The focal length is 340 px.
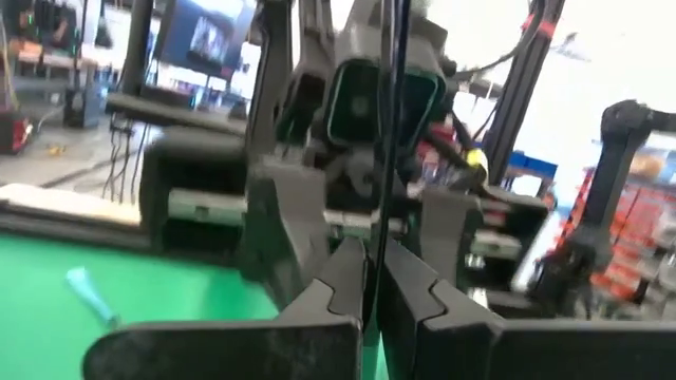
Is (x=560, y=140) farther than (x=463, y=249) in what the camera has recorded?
Yes

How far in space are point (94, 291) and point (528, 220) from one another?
17.45 inches

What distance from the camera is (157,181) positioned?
0.478 feet

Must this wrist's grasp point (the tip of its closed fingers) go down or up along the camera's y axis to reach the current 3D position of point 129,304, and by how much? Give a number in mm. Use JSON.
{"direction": "down", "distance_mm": 106}

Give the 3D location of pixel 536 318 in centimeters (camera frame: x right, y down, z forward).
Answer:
(36.7, 23.5, 63.8)

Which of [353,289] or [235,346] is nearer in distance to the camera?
[235,346]

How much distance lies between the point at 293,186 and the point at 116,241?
46.7 cm

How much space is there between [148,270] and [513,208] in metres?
0.46

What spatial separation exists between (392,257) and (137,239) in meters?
0.54

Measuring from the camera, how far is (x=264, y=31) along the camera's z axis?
41.8cm

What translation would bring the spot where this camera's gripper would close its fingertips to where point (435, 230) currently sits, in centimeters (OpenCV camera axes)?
(3.0, -0.3, 3.7)

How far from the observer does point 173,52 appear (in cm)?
90.7

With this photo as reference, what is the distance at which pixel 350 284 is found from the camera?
71 millimetres

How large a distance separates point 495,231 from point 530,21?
43.7 centimetres

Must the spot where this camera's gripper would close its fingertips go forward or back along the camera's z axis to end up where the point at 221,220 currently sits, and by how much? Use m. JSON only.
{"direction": "forward", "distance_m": 0.047}

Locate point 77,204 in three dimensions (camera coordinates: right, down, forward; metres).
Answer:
(-0.439, 0.018, 0.565)

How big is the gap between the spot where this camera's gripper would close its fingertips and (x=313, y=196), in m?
0.04

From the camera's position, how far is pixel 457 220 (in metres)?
0.15

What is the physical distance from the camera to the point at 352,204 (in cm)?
16.6

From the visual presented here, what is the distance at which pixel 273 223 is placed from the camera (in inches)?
5.47

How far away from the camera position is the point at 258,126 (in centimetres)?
45.0

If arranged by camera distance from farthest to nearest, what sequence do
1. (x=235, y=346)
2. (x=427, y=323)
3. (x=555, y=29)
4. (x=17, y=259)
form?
(x=555, y=29), (x=17, y=259), (x=427, y=323), (x=235, y=346)

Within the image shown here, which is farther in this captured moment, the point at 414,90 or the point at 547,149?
the point at 547,149

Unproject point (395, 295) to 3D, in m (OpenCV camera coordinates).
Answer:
(0.012, 0.022, 0.075)

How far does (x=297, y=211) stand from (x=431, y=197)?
5.9 centimetres

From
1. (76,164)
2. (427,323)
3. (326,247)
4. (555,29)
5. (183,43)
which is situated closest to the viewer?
(427,323)

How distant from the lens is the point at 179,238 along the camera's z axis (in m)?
0.16
